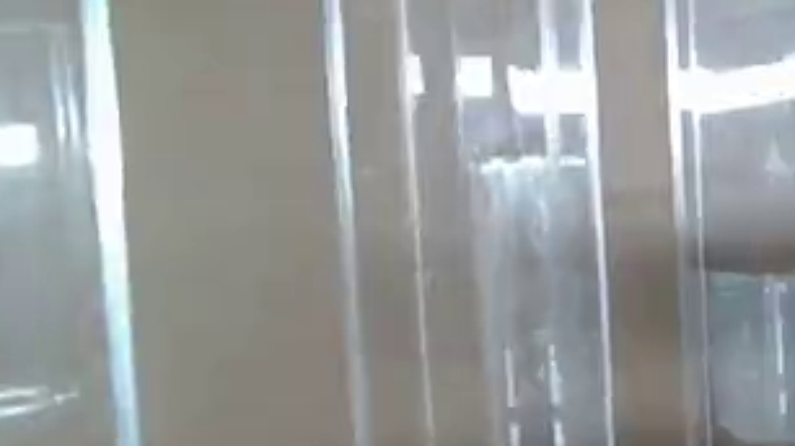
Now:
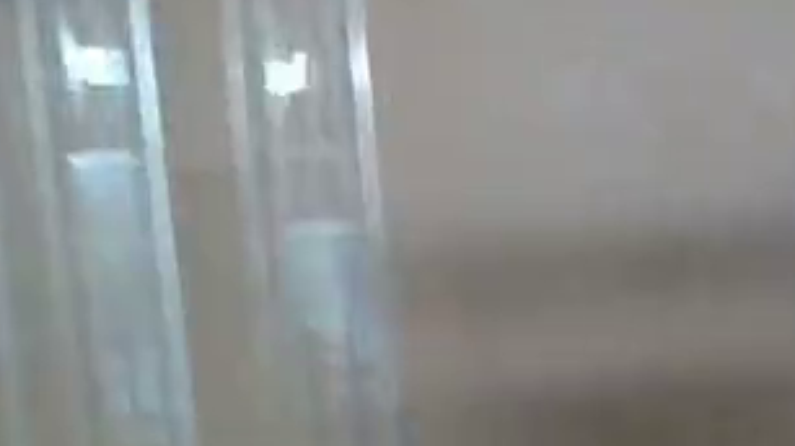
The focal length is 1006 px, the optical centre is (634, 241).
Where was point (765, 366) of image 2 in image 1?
out of view
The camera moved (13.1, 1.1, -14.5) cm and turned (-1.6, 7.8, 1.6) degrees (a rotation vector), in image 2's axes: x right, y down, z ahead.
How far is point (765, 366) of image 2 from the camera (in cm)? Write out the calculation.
In image 1: out of view, so can't triangulate
Depth by eye ≈ 43.3 cm
